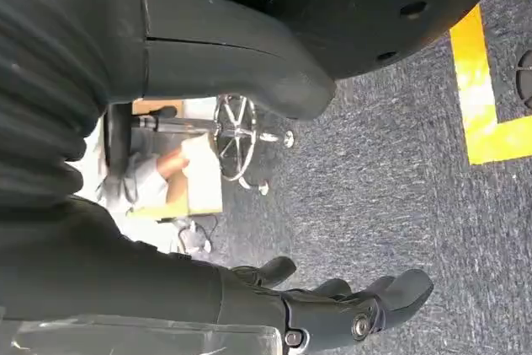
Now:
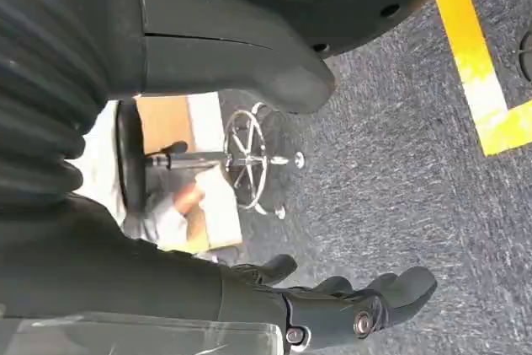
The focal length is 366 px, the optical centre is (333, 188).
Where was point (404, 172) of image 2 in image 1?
[390, 168]
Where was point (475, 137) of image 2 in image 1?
[462, 144]
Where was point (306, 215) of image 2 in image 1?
[289, 195]
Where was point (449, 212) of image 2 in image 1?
[428, 213]
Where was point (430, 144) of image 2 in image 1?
[419, 144]
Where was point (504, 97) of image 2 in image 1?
[496, 110]
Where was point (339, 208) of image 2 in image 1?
[322, 193]
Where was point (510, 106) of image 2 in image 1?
[500, 120]
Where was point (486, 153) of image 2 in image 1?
[471, 162]
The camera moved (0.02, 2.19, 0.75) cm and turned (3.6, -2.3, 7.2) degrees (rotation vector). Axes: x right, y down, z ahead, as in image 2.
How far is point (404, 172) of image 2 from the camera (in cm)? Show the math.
Match in image 1: (390, 168)
Lens distortion: small
Corrected for the turn = (390, 168) rotated by (-3.6, 2.3, -7.2) degrees = (403, 183)
Shift in y = 183 − 172 = 11 px
Pixels from centre = 183 − 188 = -5 px
Depth = (focal length × move down − pixels from centre × move ahead) ÷ shift = (366 × 2.19 − (-5) × 0.75) ÷ 11 = (801.54 − (-3.75)) ÷ 11 = 805.29 ÷ 11 = 73.2 cm
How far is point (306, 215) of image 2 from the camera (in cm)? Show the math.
Match in image 1: (289, 195)
Lens distortion: small
Corrected for the turn = (289, 195) rotated by (-3.6, 2.3, -7.2) degrees = (306, 222)
Shift in y = 222 − 215 = 7 px, too small to triangulate
Depth by eye ≈ 102.5 cm
